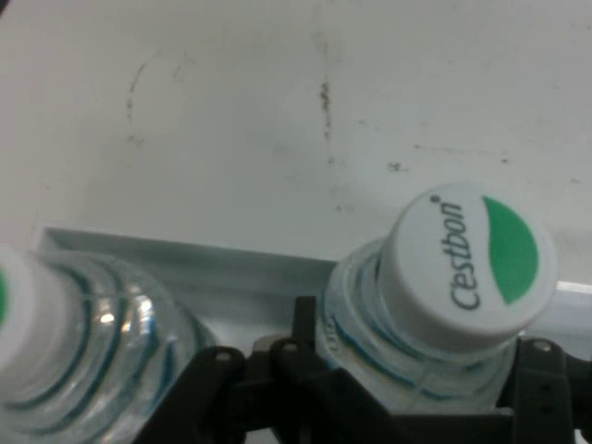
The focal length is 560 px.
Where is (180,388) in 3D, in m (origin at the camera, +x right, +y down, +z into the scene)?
(-0.024, 0.035, 0.116)

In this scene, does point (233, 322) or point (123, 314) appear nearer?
point (123, 314)

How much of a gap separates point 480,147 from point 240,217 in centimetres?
14.8

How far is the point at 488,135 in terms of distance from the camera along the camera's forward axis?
13.23 inches

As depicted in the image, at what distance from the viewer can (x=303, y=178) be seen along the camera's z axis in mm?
326

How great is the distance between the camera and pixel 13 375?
110 mm

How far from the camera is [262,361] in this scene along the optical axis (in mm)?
136

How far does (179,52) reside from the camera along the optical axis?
357mm

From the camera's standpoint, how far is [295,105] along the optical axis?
0.343 meters

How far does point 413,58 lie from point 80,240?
0.232 meters

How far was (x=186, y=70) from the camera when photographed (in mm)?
352

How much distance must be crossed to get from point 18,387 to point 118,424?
39mm

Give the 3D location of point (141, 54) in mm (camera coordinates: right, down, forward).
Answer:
(-98, -106, 356)

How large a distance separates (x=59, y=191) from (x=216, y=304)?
114mm

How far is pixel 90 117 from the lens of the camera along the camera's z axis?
0.340m

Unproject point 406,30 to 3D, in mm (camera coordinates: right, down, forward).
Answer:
(71, -124, 364)

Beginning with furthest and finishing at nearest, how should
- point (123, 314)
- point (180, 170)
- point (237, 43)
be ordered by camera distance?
point (237, 43) → point (180, 170) → point (123, 314)

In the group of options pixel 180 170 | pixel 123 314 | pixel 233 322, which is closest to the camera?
pixel 123 314

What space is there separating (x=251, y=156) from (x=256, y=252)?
0.381 feet

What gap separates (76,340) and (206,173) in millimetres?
209

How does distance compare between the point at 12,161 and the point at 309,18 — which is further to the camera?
the point at 309,18

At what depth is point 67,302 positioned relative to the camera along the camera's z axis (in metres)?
0.121

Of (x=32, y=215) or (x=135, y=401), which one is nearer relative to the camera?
(x=135, y=401)
